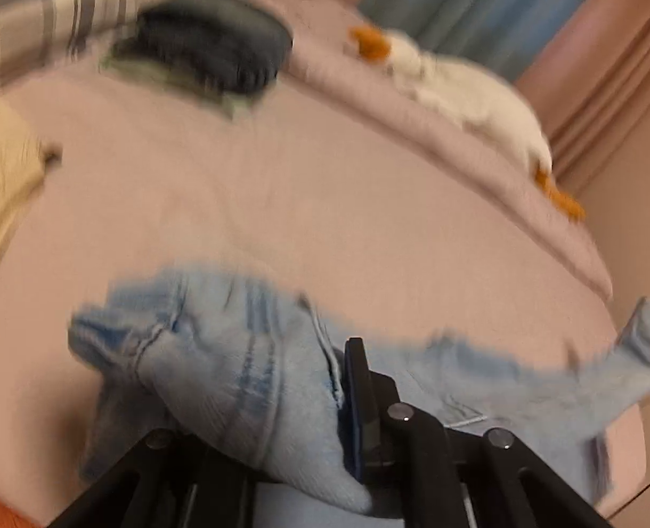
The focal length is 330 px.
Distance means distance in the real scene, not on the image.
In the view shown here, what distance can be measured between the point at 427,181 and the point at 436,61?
532 mm

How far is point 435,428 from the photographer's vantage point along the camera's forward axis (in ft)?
0.244

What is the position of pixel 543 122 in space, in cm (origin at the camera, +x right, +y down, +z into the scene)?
(106.8, -69.7, 123.2)

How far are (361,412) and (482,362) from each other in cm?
27.1

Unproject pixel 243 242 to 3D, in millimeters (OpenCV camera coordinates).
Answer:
(-69, -18, 269)

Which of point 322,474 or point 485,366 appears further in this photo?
point 485,366

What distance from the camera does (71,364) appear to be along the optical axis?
145mm

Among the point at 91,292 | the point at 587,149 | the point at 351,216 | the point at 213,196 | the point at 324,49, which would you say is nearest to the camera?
the point at 91,292

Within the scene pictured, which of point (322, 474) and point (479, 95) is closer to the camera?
point (322, 474)

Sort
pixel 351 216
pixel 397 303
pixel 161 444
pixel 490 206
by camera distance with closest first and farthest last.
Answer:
pixel 161 444 → pixel 397 303 → pixel 351 216 → pixel 490 206

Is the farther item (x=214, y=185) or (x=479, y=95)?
(x=479, y=95)

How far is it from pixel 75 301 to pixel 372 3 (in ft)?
4.726

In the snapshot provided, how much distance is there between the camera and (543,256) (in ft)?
2.157

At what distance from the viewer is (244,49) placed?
0.335 meters

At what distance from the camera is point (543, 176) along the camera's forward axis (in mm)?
790

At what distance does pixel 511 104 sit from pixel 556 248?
0.412 metres

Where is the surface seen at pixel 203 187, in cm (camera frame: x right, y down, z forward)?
(-11.3, -7.1, 28.3)

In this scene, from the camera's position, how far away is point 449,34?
104.0 centimetres

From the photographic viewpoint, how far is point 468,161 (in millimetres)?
622

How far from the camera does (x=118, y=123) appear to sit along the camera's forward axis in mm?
277

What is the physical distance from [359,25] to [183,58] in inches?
32.23

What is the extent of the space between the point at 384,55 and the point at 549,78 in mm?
1042

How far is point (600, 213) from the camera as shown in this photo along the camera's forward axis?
124.5 cm
